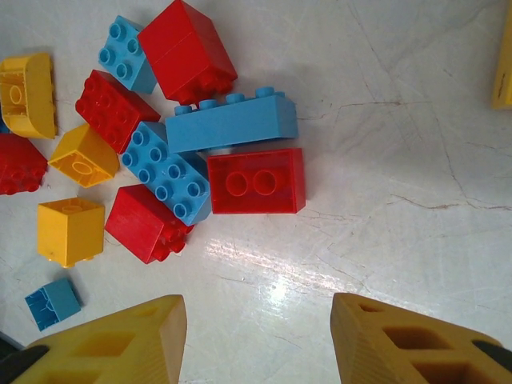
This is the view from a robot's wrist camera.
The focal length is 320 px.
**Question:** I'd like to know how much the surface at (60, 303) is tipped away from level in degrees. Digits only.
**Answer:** 90

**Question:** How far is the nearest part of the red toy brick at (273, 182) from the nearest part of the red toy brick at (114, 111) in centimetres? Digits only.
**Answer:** 5.4

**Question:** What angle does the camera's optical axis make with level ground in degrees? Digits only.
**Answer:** 65

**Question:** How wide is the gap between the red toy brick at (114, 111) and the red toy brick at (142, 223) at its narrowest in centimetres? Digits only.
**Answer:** 2.3

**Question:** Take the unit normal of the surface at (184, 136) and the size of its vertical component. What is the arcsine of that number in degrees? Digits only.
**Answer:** 90

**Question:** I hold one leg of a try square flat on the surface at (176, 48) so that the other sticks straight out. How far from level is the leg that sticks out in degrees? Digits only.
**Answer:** 89

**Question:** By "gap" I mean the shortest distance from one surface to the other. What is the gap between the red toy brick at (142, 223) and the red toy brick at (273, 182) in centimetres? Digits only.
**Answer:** 2.7

